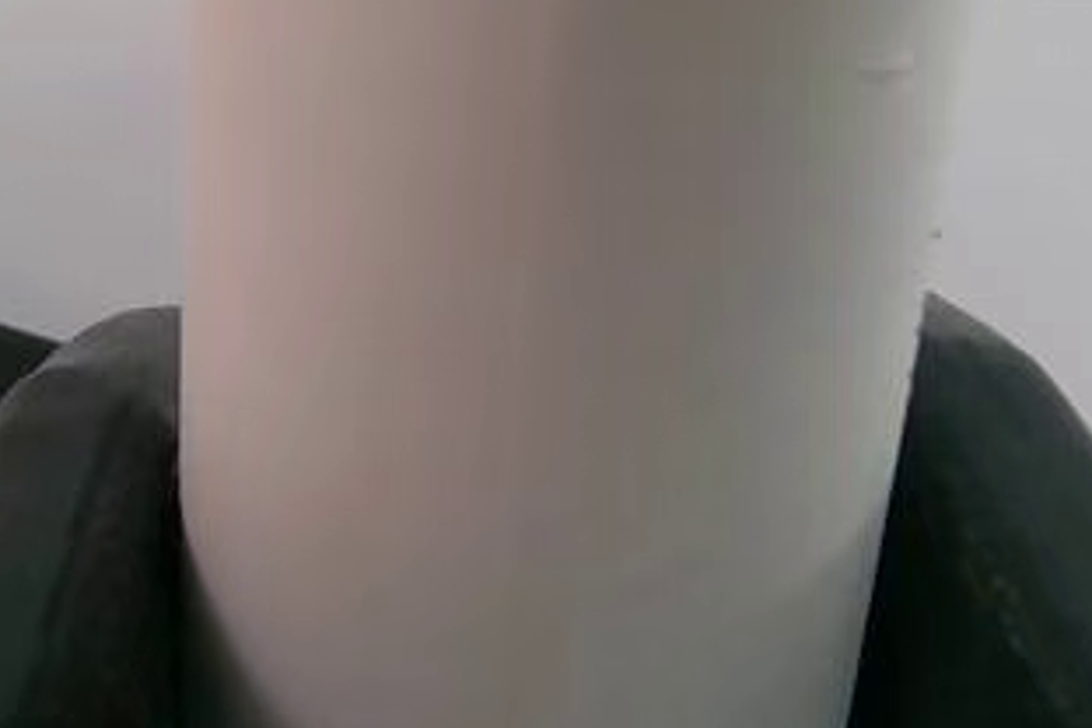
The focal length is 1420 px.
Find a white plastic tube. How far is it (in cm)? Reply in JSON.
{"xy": [589, 106], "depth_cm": 5.6}
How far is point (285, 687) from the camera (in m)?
0.065
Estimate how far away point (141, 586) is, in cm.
6.3
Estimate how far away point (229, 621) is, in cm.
6.7
